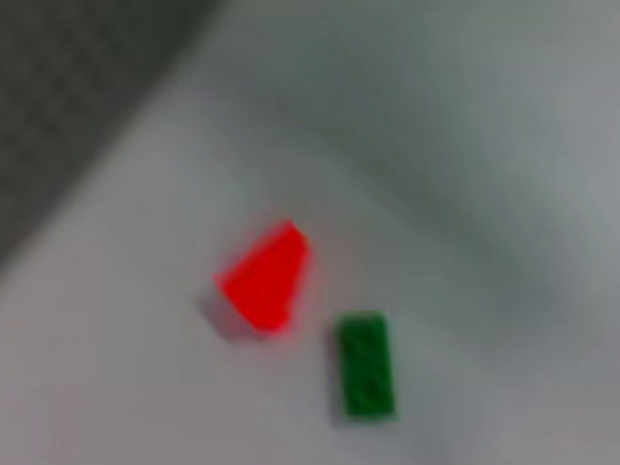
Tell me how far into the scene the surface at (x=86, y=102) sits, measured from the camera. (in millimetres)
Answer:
approximately 223 millimetres
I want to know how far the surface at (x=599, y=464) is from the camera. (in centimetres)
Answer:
approximately 21.6 centimetres
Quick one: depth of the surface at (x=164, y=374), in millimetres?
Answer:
approximately 229 millimetres
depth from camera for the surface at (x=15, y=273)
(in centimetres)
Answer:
approximately 23.8 centimetres
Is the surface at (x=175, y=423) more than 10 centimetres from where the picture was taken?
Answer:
yes
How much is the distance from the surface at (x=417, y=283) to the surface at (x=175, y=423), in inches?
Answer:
approximately 3.5 inches
